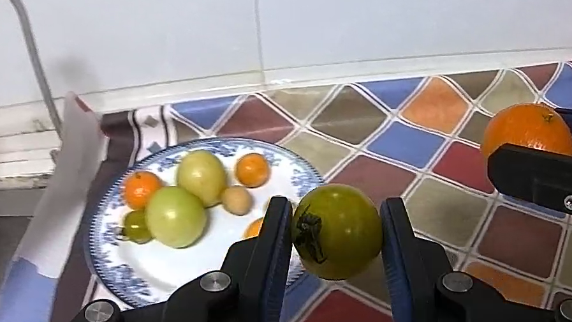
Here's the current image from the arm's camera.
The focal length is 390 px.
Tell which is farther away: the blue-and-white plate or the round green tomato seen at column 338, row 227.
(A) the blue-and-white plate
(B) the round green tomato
A
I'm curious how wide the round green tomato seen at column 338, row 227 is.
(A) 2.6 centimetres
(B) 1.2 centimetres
A
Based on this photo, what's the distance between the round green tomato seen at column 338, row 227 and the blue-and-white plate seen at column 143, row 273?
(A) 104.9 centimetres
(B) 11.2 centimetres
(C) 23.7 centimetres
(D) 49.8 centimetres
C
